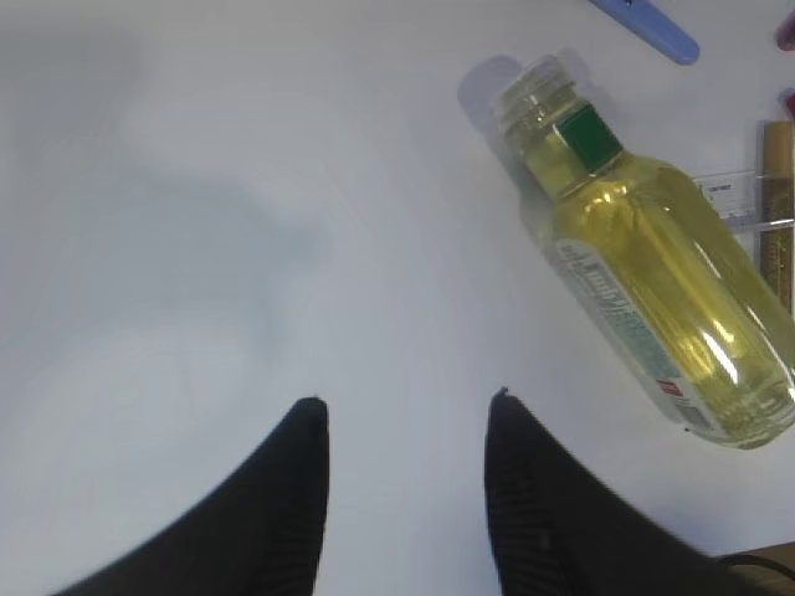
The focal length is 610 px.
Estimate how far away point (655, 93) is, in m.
0.34
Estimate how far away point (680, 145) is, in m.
0.34
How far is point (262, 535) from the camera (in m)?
0.07
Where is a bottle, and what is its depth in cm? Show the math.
Pixel: (646, 275)
Opposite edges: (518, 79), (780, 434)
Size in pixels = √((780 - 518)² + (434 - 79)²) = 441 px
Physical size ≈ 19.9 cm
Distance from the camera = focal length × physical size / size in pixels = 610 × 19.9 / 441 = 27.5 cm
